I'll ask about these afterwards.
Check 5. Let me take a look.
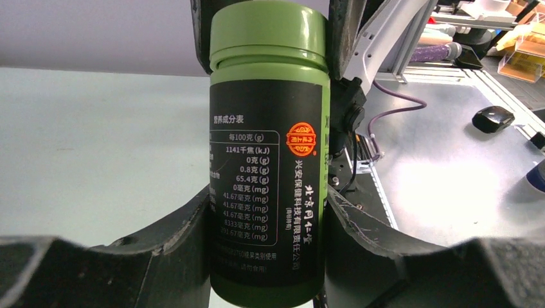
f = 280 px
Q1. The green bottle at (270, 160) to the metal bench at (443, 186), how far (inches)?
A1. 19.1

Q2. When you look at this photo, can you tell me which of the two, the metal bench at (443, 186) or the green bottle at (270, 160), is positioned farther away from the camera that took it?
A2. metal bench

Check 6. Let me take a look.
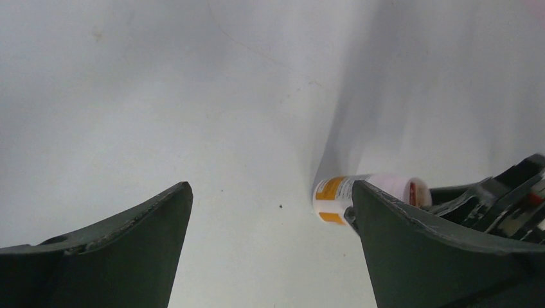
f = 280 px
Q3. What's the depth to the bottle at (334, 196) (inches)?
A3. 10.4

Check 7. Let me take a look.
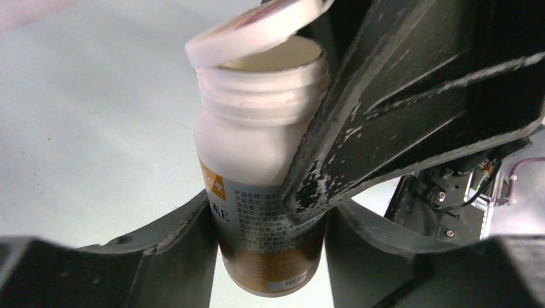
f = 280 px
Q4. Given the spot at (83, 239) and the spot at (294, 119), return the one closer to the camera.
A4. spot at (294, 119)

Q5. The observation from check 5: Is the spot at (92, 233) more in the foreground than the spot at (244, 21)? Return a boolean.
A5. False

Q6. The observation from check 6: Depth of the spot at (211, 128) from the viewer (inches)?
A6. 10.2

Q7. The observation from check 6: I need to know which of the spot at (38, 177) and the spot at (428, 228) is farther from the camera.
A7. spot at (38, 177)

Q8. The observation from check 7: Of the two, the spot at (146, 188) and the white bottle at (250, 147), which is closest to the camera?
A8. white bottle at (250, 147)

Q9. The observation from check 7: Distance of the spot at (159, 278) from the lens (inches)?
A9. 2.6

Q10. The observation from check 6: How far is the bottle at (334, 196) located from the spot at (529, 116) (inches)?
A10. 18.6

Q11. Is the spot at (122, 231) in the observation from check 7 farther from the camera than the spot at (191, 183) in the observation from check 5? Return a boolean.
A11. False

